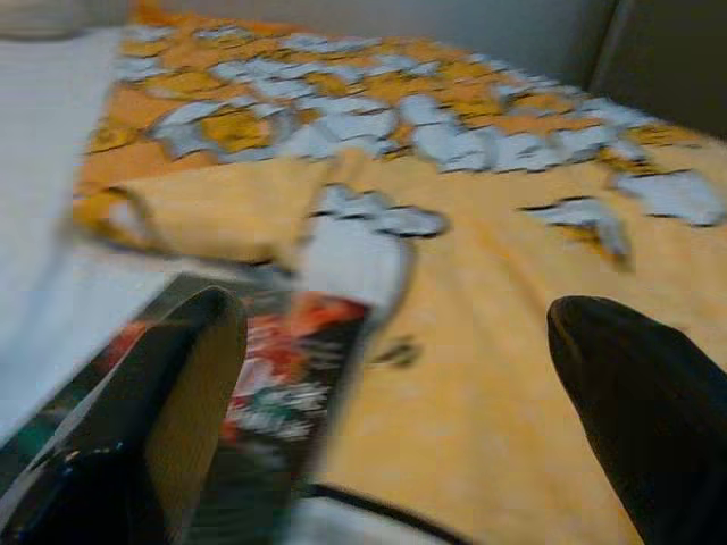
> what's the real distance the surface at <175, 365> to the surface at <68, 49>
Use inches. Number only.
39.3
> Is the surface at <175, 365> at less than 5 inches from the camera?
Yep.
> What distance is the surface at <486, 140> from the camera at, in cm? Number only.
55.6
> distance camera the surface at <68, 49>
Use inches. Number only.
32.5
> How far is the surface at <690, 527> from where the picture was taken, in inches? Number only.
2.5
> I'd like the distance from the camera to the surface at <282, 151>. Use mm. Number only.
489
